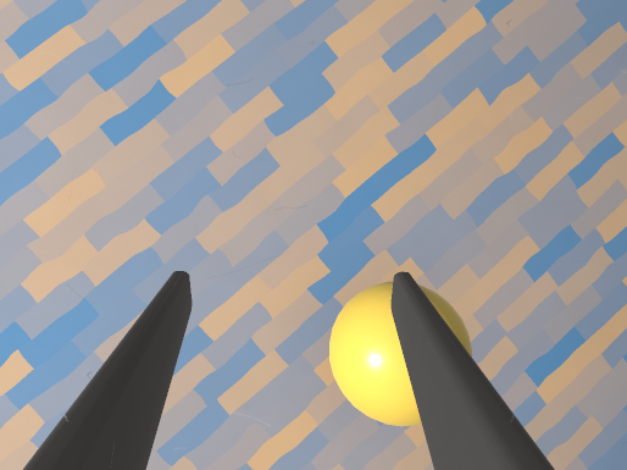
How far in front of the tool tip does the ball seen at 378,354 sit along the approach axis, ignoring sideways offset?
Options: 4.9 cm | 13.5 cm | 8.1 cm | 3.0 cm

3.0 cm

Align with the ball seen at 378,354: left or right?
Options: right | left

right

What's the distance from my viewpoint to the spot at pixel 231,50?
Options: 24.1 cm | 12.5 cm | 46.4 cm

24.1 cm

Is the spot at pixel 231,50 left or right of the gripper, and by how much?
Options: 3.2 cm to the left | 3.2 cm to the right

3.2 cm to the left

